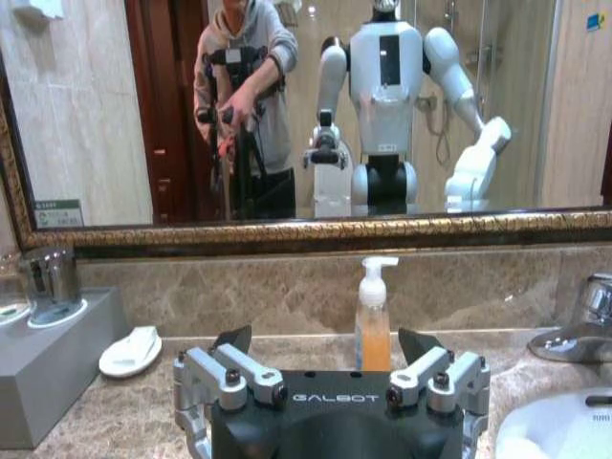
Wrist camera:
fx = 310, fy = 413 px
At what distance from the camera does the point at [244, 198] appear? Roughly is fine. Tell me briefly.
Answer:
The depth is 1278 millimeters.
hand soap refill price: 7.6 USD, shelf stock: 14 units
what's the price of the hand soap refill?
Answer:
7.6 USD
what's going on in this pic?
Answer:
A robot gripper is over a bathroom counter with a soap pump bottle, a small white dish and a sink, while the mirror behind shows the robot and a person standing next to it.
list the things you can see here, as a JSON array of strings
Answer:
["gripper", "mirror", "robot reflection", "person reflection", "soap pump bottle", "white dish", "glasses", "grey tray", "faucet", "sink", "stone countertop"]
